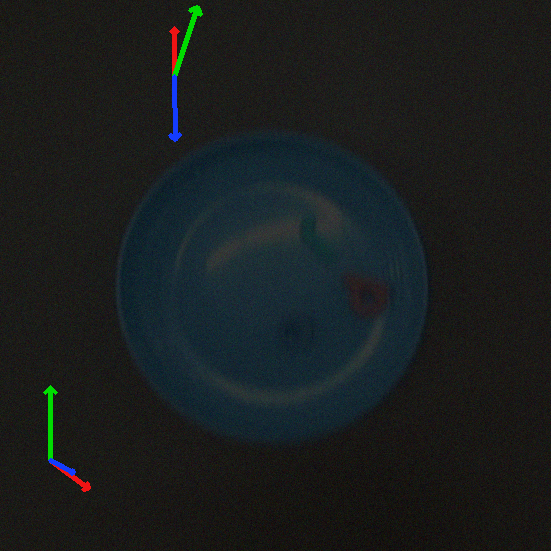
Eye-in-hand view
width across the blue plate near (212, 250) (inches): 8
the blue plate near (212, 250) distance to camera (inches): 18
